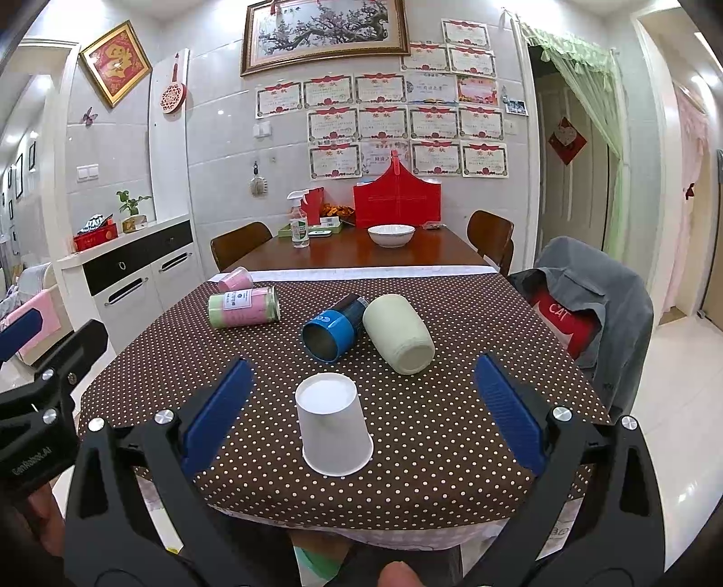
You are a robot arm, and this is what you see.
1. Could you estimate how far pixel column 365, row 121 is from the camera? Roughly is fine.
Approximately 130 cm.
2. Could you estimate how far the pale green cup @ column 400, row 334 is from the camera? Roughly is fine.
Approximately 34 cm.
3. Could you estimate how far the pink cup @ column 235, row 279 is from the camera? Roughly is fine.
Approximately 61 cm.
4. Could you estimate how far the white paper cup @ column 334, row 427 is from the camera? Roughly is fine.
Approximately 20 cm.
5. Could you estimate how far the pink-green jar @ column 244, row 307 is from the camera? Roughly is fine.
Approximately 47 cm.
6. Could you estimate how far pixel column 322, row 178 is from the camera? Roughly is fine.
Approximately 143 cm.
